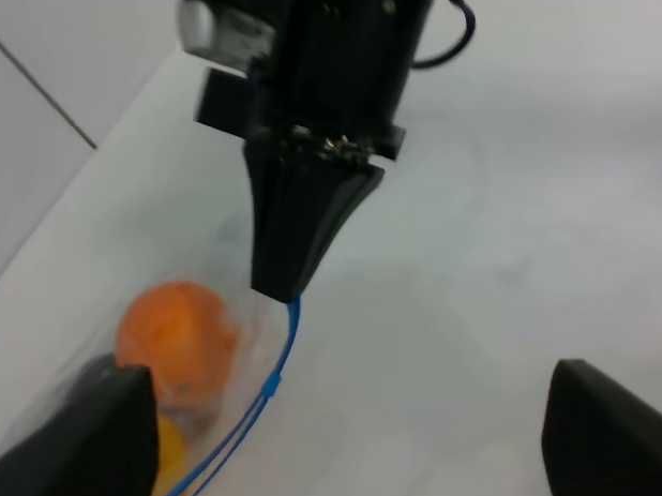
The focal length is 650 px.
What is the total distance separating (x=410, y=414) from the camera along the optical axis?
0.368 meters

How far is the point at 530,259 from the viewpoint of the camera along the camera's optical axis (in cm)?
39.7

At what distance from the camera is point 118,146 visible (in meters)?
0.639

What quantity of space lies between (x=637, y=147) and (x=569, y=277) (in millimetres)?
105

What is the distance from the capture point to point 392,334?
404 mm

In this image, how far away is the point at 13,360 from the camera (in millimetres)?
503

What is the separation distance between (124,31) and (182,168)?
17.6cm

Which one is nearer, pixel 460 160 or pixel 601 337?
pixel 601 337

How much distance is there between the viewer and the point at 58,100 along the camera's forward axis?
609mm

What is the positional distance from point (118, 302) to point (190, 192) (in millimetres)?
114

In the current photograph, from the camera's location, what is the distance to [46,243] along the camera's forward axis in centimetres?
58.1

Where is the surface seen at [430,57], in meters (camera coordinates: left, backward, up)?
(-0.082, -0.542, 0.158)

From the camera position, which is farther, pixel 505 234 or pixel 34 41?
pixel 34 41

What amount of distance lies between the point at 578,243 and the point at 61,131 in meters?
0.475

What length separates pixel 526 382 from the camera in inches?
13.89

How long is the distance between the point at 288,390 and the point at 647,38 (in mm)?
352

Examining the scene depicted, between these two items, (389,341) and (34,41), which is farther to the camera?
(34,41)

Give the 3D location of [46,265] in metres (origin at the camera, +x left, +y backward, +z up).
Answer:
(0.244, -0.563, -0.015)

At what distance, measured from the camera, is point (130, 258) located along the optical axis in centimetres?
53.6

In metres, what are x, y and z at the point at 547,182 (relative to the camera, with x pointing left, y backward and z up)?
(-0.141, -0.426, 0.042)

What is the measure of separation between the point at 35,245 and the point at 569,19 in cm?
48.5
